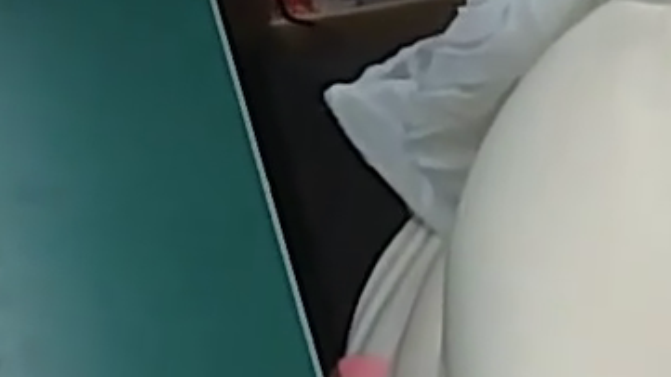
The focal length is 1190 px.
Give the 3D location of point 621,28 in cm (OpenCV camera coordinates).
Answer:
(7.1, -4.0, 30.6)

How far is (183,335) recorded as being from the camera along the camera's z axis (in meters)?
0.412

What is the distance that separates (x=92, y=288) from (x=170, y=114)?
72 millimetres

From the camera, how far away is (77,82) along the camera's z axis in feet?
1.411

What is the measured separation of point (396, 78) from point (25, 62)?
21.1 centimetres

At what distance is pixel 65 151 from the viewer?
0.423 m

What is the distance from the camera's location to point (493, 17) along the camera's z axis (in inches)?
15.01

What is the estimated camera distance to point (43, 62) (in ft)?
1.407

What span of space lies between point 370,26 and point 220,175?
0.450 metres

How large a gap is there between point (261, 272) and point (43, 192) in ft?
0.271

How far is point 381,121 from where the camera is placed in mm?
562

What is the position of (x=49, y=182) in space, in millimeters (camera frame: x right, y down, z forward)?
(-102, -2, 417)

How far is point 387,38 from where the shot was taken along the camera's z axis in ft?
2.828

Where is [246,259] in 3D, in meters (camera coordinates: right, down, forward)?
(-0.032, 0.025, 0.426)

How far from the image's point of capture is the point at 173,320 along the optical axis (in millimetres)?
413

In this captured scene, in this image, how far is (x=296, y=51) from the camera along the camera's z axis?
860 millimetres
